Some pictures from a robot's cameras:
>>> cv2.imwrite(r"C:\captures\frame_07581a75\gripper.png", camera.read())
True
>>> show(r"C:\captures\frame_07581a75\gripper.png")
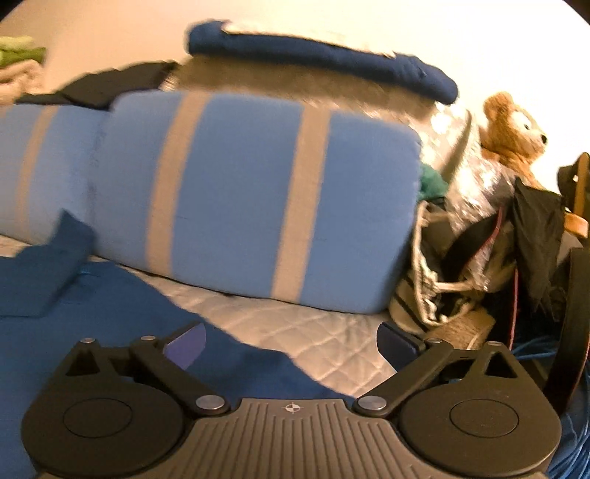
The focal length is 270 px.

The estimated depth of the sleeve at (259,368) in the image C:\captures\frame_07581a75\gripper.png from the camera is 11.6 inches.
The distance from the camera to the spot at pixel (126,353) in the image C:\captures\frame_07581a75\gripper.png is 3.0 inches.
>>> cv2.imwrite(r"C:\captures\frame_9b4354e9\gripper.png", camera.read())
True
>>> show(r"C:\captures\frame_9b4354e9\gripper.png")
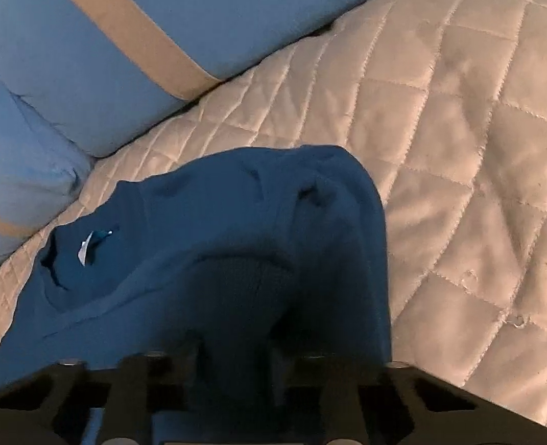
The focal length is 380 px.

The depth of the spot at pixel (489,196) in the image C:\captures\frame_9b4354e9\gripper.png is 6.3 inches.
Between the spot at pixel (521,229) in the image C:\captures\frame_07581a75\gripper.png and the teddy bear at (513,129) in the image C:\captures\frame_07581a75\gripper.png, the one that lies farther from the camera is the teddy bear at (513,129) in the image C:\captures\frame_07581a75\gripper.png.
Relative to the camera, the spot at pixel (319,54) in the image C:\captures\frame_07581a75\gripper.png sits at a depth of 15.1 inches.
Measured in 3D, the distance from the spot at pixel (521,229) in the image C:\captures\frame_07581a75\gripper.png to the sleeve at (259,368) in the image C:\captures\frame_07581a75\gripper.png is 16.4 inches.
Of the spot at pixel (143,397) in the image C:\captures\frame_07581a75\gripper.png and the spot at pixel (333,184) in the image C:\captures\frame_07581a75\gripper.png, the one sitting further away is the spot at pixel (333,184) in the image C:\captures\frame_07581a75\gripper.png.
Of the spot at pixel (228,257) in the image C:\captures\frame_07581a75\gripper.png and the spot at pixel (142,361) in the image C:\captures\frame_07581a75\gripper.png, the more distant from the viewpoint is the spot at pixel (228,257) in the image C:\captures\frame_07581a75\gripper.png.
